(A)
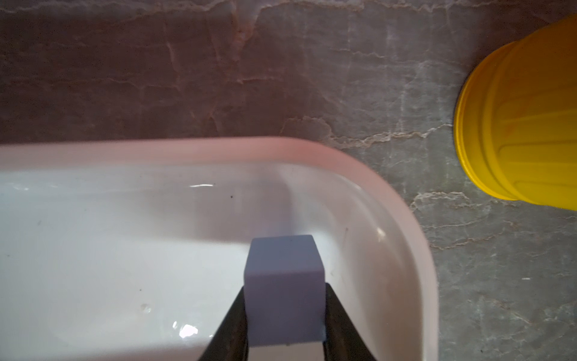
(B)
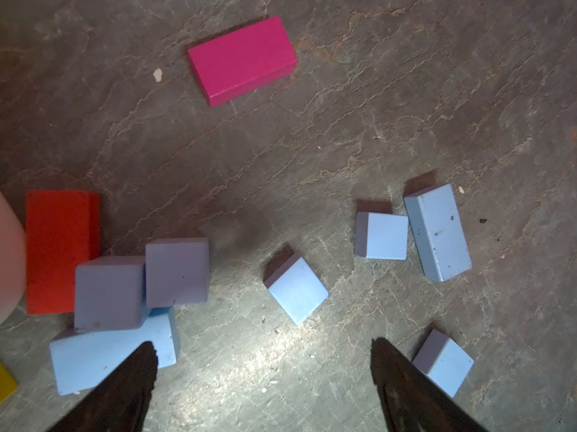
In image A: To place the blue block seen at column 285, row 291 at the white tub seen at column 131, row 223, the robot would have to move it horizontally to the left in the image.
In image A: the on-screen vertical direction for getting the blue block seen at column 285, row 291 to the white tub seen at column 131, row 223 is up
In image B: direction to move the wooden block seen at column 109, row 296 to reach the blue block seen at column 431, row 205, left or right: right
